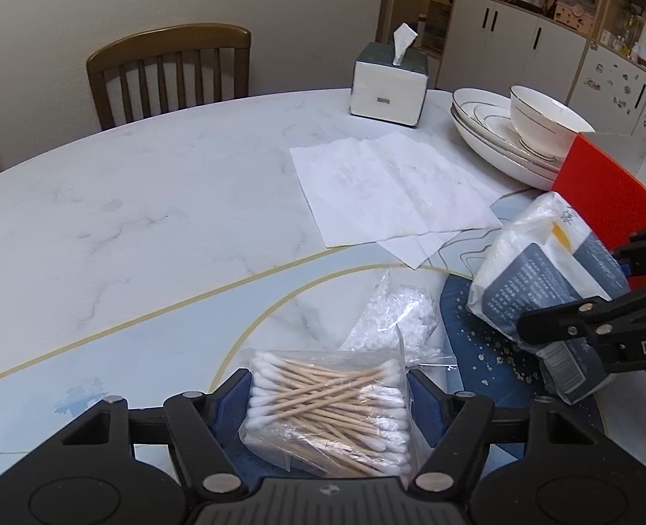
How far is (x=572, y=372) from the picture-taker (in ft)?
0.516

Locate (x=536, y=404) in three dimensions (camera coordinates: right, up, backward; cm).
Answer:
(5.9, -3.8, -8.2)

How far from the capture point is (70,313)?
19.5 centimetres

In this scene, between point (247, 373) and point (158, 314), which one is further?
point (158, 314)

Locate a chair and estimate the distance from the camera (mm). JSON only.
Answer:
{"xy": [181, 39], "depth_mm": 777}

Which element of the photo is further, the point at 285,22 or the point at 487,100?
the point at 285,22

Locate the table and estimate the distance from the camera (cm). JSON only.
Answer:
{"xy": [405, 257], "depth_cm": 25.4}

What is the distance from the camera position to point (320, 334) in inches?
8.04

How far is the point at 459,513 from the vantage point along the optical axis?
4.7cm

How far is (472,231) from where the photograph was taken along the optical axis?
284mm

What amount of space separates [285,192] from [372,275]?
10.7 cm

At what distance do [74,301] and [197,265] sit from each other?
0.092 meters

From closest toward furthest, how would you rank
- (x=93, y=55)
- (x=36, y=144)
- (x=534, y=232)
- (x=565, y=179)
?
(x=534, y=232), (x=565, y=179), (x=93, y=55), (x=36, y=144)

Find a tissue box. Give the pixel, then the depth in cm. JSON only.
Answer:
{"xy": [389, 88], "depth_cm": 38.5}

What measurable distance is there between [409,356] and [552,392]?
0.334ft

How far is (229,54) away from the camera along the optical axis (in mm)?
852

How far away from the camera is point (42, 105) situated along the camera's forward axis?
0.702m

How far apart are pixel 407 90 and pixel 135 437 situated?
416mm

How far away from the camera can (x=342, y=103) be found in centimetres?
44.4

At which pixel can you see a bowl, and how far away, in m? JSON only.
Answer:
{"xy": [541, 126], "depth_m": 0.305}

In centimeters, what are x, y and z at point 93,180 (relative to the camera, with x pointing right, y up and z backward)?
(-22.2, 8.3, -29.6)
